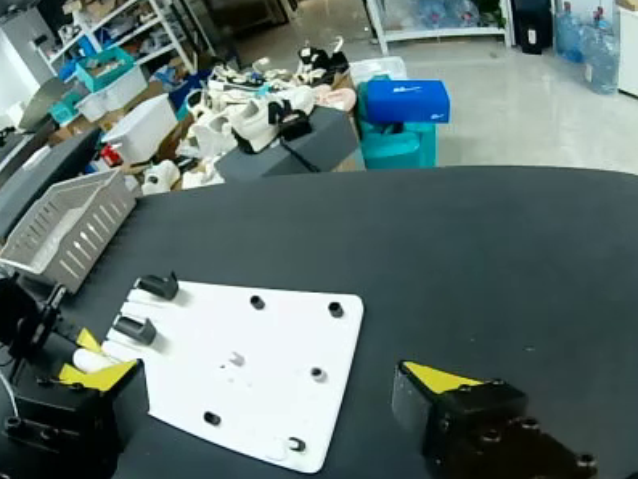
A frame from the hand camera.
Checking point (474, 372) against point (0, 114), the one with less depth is point (474, 372).
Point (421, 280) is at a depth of 30 centimeters.
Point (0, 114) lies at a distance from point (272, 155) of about 457 centimeters.
